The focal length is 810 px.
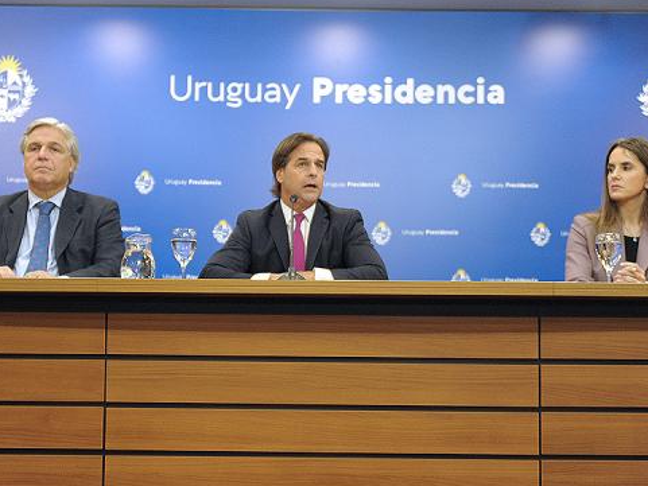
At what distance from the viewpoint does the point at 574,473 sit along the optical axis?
2.57 m

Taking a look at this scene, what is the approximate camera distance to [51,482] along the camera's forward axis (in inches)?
99.3

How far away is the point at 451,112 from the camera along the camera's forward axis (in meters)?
5.01

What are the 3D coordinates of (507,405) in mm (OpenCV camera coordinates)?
(577, 514, 2593)

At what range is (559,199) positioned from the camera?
5002 mm

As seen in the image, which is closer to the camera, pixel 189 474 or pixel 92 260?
pixel 189 474

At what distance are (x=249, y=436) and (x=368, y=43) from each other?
3.13 m

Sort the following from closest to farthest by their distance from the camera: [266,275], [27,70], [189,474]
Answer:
[189,474], [266,275], [27,70]

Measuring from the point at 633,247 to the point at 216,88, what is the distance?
2.80 metres

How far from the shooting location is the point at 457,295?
8.39 feet

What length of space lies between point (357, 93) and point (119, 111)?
147cm

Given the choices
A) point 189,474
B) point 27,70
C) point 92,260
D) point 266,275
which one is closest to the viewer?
point 189,474

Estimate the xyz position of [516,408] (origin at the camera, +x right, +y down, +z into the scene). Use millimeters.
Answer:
(607, 523, 2596)

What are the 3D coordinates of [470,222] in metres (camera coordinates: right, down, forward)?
(0.89, -0.12, 4.99)

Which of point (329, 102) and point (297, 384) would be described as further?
point (329, 102)

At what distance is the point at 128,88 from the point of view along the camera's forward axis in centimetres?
493

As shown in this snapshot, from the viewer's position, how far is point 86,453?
8.32 feet

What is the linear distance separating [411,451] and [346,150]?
2707 millimetres

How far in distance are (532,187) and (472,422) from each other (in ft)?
8.87

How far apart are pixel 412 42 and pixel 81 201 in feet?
7.82

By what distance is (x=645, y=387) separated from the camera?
2.61 metres

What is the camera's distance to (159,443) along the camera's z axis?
2549mm

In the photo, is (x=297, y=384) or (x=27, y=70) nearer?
(x=297, y=384)
